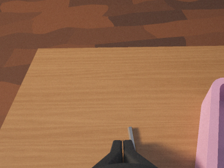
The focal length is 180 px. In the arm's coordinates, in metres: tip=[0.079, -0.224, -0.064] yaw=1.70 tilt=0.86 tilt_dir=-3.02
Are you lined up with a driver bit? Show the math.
Driver bit: at (131, 136)
Where the gripper would land, going straight down: (122, 154)
Error right in the image: about 0.009 m
Error up in the image: about 0.016 m
Image right, in the arm's axes = (cos(yaw), sin(yaw)) = (cos(1.70), sin(1.70)) = (-0.129, 0.992)
Image up, in the arm's axes = (-sin(yaw), cos(yaw)) = (-0.992, -0.129)
Move = error right * image right + error up * image up = 0.009 * (-0.129, 0.992) + 0.016 * (-0.992, -0.129) = (-0.017, 0.007) m
New position = tip + move = (0.079, -0.224) + (-0.017, 0.007) = (0.062, -0.217) m
Distance to move = sqrt((-0.017)^2 + 0.007^2) = 0.018 m
Lined up (within 0.02 m)? 0.018 < 0.02, so yes
